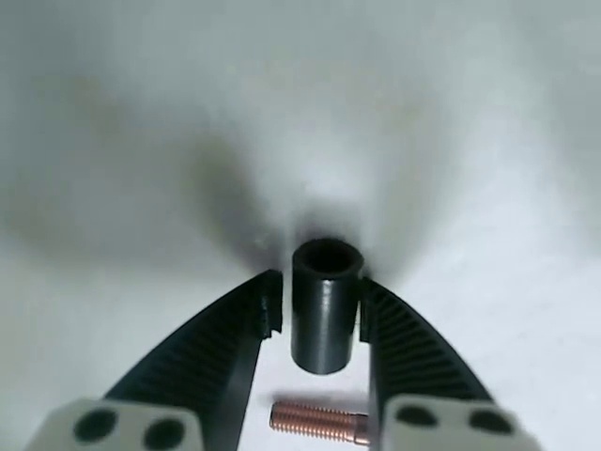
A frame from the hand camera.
1. Guess how far the short black sleeve at (326, 329) is from the lens. Give it in centimetres. Format: JSON
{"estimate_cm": 12.7}
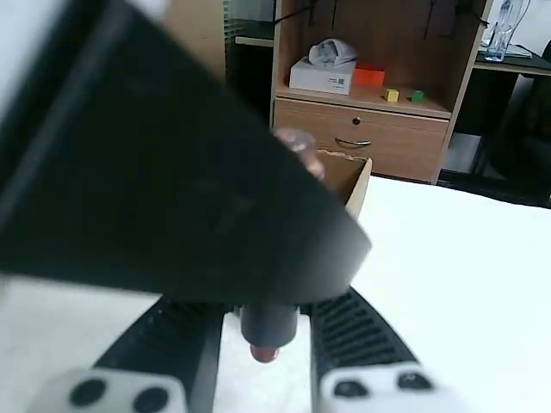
2. Guess how far the black sleeve at (269, 327) is from the lens. Give it in centimetres. Format: JSON
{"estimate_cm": 13.3}
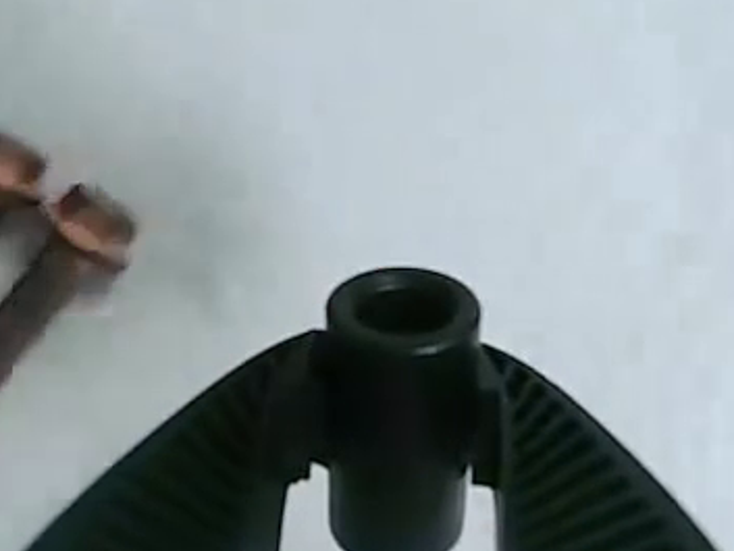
3. Guess how far the spot at (610, 317) is from the lens. Give it in centimetres. Format: JSON
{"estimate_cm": 19.1}
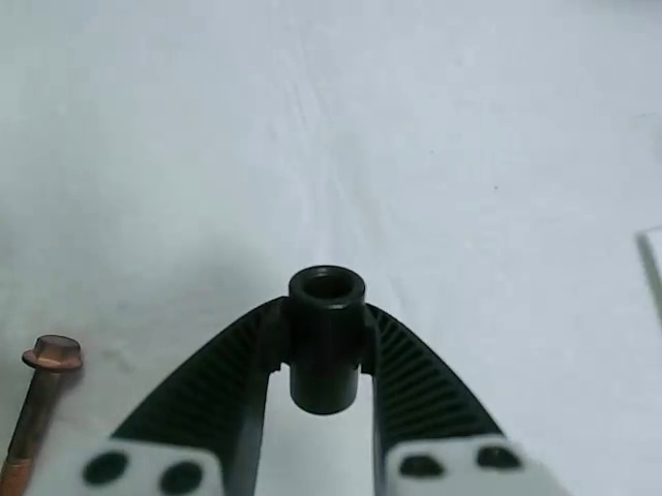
4. Guess how far the short black cylindrical sleeve at (328, 362) is from the lens. Give it in centimetres. Format: JSON
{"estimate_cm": 12.6}
